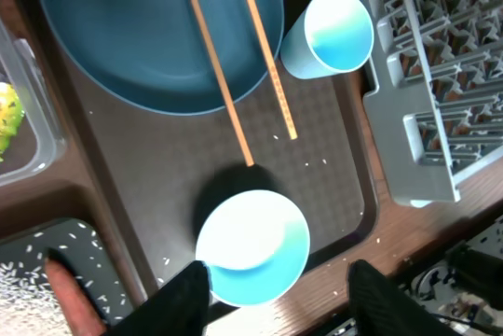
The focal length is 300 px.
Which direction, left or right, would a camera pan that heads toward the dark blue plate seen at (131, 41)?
left
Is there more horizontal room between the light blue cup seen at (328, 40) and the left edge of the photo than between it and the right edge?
yes
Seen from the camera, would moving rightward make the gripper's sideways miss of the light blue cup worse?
no
